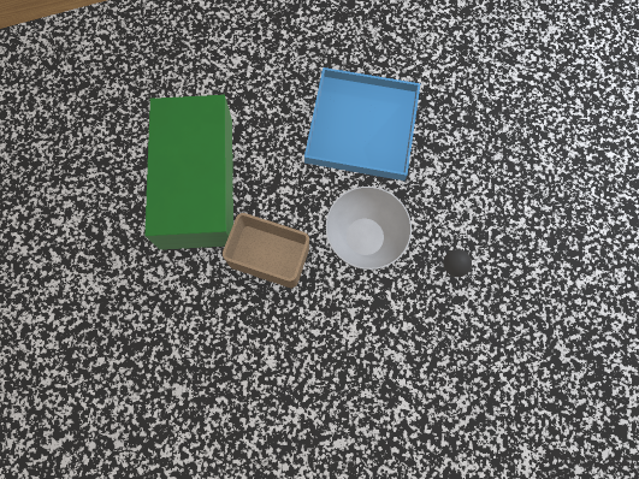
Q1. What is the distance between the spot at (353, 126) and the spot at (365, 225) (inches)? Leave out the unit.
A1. 6.4

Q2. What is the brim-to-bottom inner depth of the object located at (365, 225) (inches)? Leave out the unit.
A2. 2.2

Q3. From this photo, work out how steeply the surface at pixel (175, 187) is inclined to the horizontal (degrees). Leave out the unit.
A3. 0

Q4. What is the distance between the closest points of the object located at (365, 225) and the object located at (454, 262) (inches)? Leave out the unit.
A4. 2.5

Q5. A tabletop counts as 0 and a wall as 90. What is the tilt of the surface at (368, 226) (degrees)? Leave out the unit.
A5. 1

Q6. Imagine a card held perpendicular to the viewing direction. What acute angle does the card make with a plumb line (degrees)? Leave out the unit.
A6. 76

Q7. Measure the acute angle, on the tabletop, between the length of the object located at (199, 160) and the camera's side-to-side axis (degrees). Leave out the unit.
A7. 87

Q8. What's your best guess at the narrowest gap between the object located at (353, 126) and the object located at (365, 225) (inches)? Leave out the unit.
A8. 1.8

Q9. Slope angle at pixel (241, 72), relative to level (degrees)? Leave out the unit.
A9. 0

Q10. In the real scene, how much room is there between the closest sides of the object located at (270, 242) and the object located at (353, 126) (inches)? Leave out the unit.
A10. 4.7

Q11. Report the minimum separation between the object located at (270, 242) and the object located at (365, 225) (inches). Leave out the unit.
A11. 1.0

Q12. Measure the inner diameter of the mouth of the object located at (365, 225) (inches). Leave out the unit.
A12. 4.6

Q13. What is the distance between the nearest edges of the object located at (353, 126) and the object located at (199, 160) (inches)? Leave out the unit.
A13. 4.4

